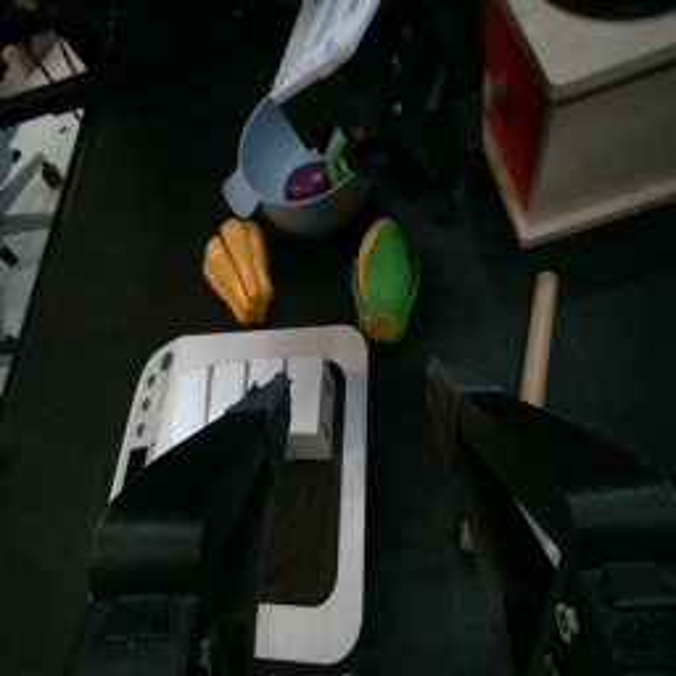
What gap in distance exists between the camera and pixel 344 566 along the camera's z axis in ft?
0.682

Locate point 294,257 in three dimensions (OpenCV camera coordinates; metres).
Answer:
(-0.033, -0.043, 0.304)

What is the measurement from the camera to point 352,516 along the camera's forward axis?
0.216 metres

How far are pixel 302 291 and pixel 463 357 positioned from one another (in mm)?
113

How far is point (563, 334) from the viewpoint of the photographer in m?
0.241

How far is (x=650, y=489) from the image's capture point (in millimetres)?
72

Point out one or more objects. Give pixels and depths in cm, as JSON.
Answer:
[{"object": "orange ridged toy vegetable", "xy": [238, 273], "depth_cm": 28.1}, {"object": "red-and-white box", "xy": [598, 109], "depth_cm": 20.3}, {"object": "blue bowl", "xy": [286, 157], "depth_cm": 32.9}, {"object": "white toy keyboard", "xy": [310, 410], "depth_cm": 20.5}]

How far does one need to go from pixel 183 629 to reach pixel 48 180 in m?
1.533

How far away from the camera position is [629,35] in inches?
7.37

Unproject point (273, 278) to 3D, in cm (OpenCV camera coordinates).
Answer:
(-4.8, -3.1, 30.0)

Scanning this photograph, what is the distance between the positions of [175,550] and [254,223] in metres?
0.271

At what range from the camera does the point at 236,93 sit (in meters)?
0.409

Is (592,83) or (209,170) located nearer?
(592,83)

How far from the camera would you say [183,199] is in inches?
14.31

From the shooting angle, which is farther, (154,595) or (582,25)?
(582,25)

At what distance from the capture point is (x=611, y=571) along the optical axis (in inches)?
2.77

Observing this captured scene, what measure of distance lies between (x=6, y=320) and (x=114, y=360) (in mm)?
1101

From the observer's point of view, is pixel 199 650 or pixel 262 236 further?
pixel 262 236
